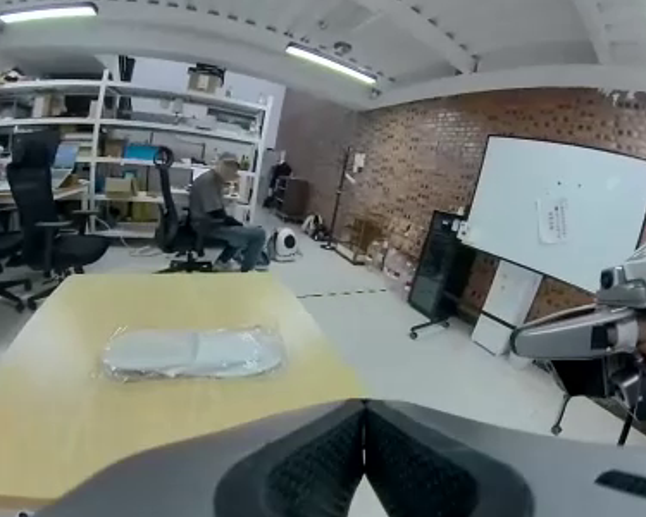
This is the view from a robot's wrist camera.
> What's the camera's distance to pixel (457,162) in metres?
2.57
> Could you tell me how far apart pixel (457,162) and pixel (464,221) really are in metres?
1.20
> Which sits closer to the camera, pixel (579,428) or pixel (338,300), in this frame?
pixel (579,428)
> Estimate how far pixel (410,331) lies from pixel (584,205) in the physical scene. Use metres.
1.55
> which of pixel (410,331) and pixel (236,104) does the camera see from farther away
pixel (236,104)
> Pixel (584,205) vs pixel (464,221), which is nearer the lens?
pixel (584,205)
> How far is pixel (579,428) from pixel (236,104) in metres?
4.43
